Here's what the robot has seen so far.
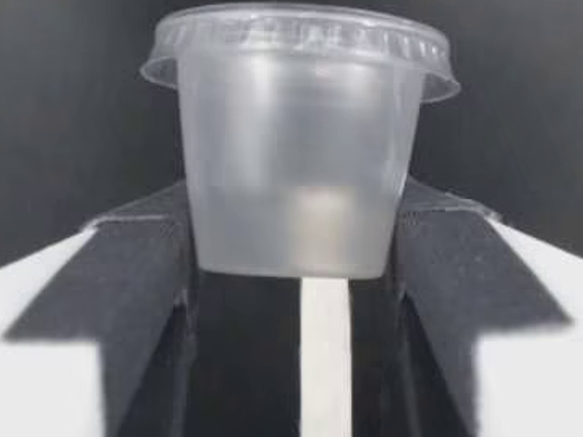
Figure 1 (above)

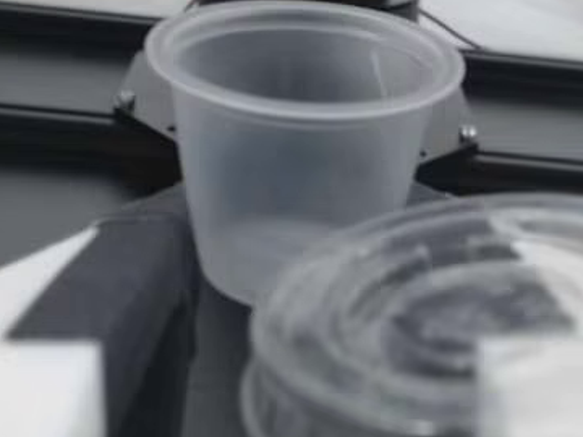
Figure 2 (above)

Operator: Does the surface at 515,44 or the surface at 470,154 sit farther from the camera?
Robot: the surface at 515,44
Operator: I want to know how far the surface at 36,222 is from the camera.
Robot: around 48.7cm
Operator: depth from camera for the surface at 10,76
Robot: around 63.6cm
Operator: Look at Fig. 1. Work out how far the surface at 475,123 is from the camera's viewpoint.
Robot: around 19.4cm
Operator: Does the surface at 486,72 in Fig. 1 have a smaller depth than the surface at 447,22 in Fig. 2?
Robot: yes
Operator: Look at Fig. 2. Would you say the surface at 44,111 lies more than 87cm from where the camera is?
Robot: no
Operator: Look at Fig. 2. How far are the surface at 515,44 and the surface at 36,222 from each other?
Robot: around 43.5cm
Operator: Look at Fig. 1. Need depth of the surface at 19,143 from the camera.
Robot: around 19.6cm
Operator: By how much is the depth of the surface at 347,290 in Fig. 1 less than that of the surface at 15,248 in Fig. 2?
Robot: 28.0cm
